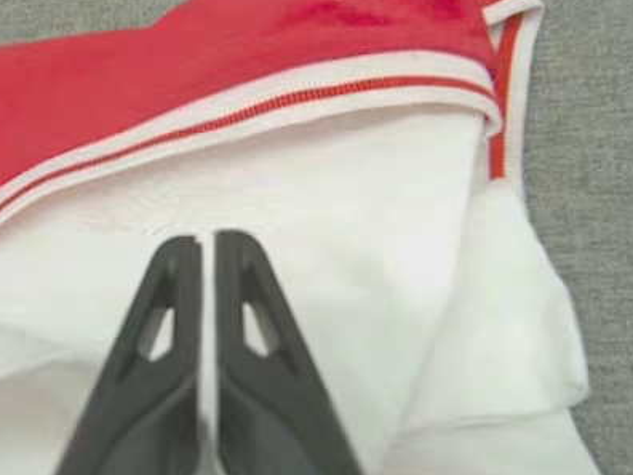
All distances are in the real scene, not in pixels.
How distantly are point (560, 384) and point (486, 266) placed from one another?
24 mm

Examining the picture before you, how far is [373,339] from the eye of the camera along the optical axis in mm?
146

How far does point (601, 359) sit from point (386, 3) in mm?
88

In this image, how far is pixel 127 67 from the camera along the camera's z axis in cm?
18.4

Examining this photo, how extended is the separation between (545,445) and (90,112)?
0.372 ft

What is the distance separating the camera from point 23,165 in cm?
16.8

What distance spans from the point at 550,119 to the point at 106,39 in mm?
111

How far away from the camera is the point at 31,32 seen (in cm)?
22.3

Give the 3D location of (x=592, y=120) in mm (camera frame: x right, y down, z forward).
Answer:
(61, -26, 189)

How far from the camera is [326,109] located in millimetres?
159

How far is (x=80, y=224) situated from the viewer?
163mm

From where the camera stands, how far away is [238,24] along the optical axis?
182 mm

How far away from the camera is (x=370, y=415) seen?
0.14m

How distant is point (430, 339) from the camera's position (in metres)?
0.15

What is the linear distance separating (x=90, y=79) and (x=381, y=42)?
7.0 cm

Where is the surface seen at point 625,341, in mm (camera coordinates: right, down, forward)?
(60, 20, 171)

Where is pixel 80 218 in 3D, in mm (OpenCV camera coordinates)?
(-51, -4, 164)
